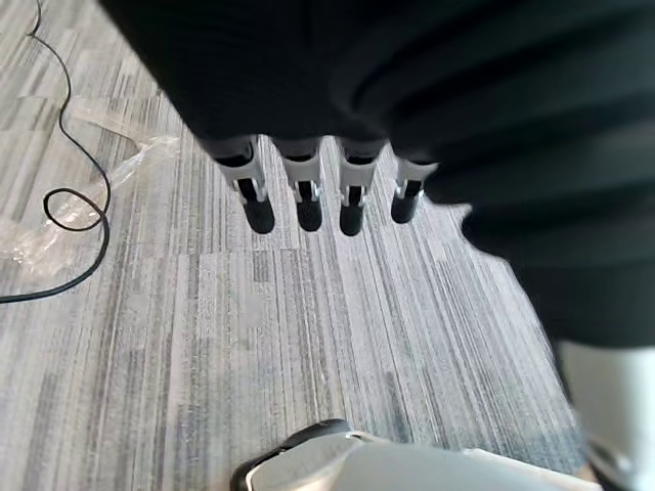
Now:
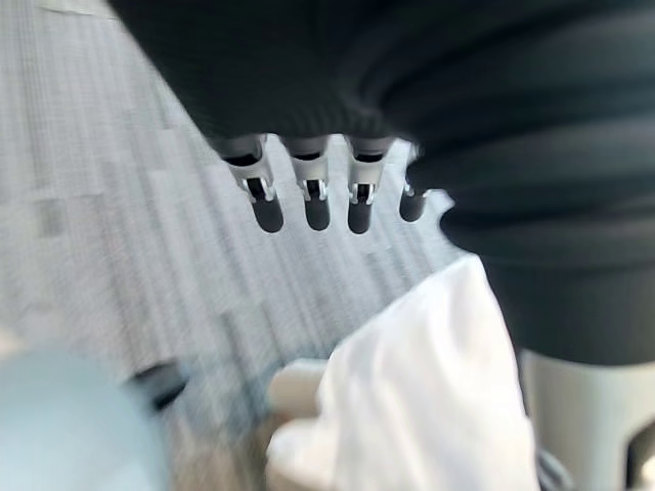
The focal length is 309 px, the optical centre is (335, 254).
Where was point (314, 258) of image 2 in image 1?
[479, 326]
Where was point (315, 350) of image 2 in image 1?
[483, 433]
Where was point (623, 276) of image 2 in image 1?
on the gripper
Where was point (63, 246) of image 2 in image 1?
[269, 290]
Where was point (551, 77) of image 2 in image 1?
on the gripper
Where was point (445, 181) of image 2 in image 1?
on the gripper
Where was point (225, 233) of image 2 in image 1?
[392, 291]
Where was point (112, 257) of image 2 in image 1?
[302, 304]
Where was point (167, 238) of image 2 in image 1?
[344, 291]
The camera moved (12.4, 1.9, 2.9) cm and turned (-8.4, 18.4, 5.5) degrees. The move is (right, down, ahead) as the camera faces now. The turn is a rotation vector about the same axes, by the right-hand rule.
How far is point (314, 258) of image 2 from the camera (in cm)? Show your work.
In image 1: (479, 326)
Lens distortion: small
With the camera's turn undone = (479, 326) rotated by (8.4, -18.4, -5.5) degrees = (372, 267)
Disparity in x = 372 - 314 = 58 px
Pixels from centre = 372 - 335 = 37 px
Depth = (focal length × move right - pixels from centre × move ahead) / disparity = (309 × 12.4 - 37 × 2.9) / 58 = (3831.6 - 107.3) / 58 = 3724.3 / 58 = 64.2 cm
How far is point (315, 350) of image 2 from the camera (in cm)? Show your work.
In image 1: (483, 433)
Lens distortion: small
With the camera's turn undone = (483, 433) rotated by (8.4, -18.4, -5.5) degrees = (380, 355)
Disparity in x = 380 - 315 = 65 px
Pixels from centre = 380 - 335 = 45 px
Depth = (focal length × move right - pixels from centre × move ahead) / disparity = (309 × 12.4 - 45 × 2.9) / 65 = (3831.6 - 130.5) / 65 = 3701.1 / 65 = 56.9 cm
